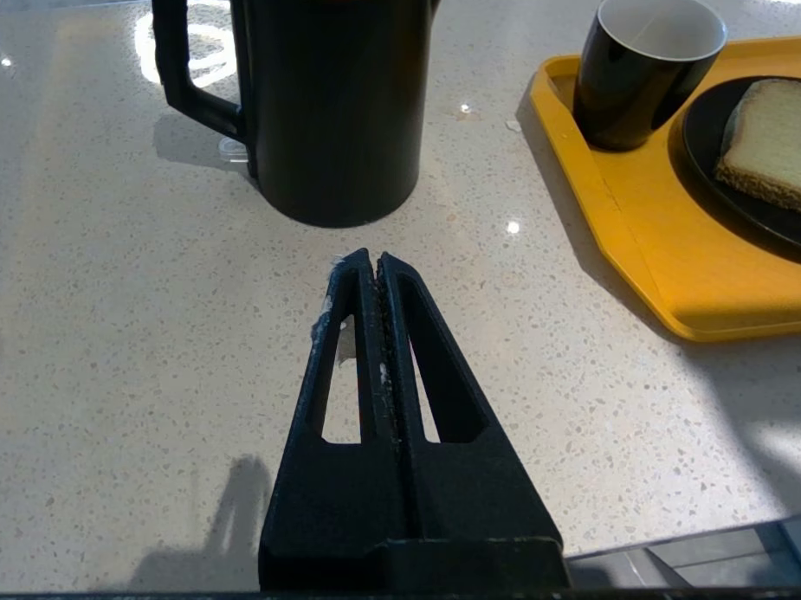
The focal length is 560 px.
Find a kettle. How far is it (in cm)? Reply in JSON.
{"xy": [329, 98], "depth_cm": 33.1}
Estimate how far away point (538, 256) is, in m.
0.409
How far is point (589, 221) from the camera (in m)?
0.393
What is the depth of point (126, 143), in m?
0.474
